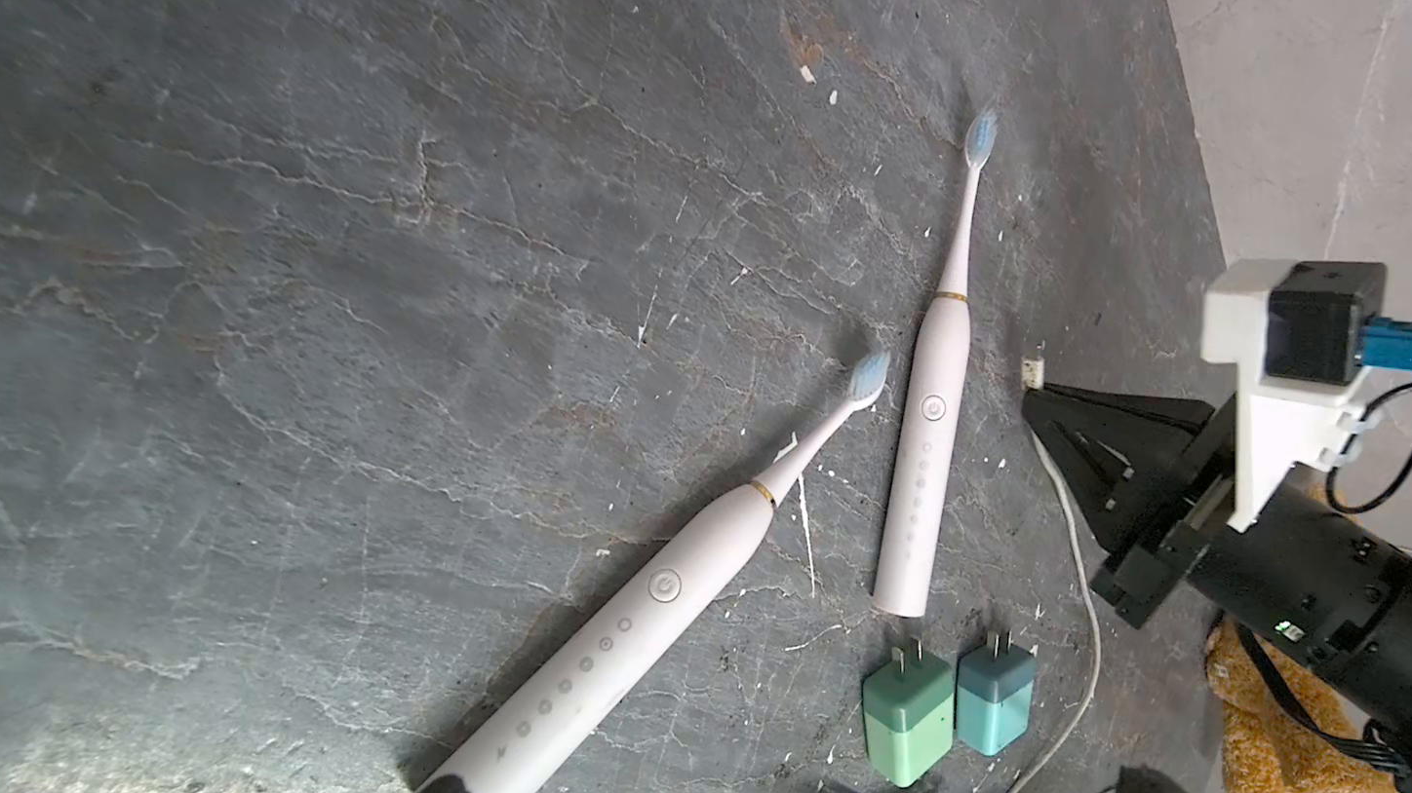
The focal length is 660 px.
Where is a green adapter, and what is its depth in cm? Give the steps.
Position in the image: (909, 696)
Edge pixels: (863, 713), (953, 716)
Size in pixels = sqrt((953 - 863)**2 + (716 - 713)**2) = 90 px
True size ~ 4.5 cm
Distance from the camera = focal length * true size / size in pixels = 660 * 4.5 / 90 = 33.0 cm
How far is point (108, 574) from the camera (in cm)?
14.3
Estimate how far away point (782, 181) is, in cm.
24.3
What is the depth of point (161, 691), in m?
0.151
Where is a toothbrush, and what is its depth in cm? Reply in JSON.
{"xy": [941, 355], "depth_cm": 29.1}
